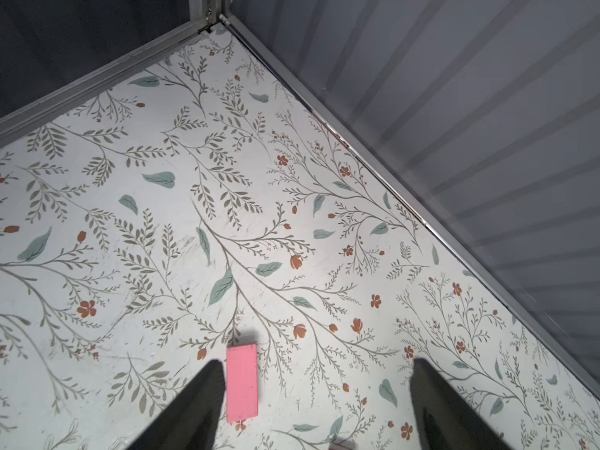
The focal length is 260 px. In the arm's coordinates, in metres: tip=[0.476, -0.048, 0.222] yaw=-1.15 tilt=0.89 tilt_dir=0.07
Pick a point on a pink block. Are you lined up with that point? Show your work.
Pink block: at (241, 382)
Spot straight below the gripper: (240, 341)
Error right in the image: about 0.003 m
Error up in the image: about -0.033 m
Image right, in the arm's axes = (cos(yaw), sin(yaw)) = (cos(-1.15), sin(-1.15)) = (0.408, -0.913)
Image up, in the arm's axes = (-sin(yaw), cos(yaw)) = (0.913, 0.408)
Move = error right * image right + error up * image up = 0.003 * (0.408, -0.913) + (-0.033) * (0.913, 0.408) = (-0.029, -0.016) m
Target = tip + move = (0.476, -0.048) + (-0.029, -0.016) = (0.447, -0.064) m
Length of the move = sqrt((-0.029)^2 + (-0.016)^2) = 0.033 m
Lined up (within 0.02 m)? 0.033 >= 0.02, so no
